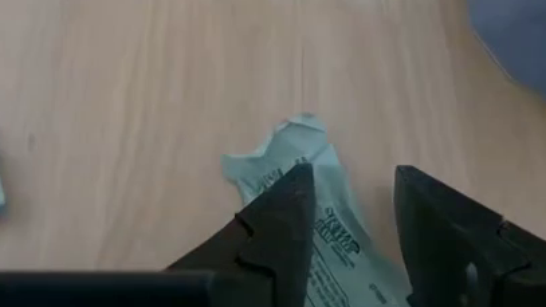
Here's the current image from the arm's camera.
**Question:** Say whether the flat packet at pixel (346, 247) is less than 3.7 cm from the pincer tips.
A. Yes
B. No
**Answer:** A

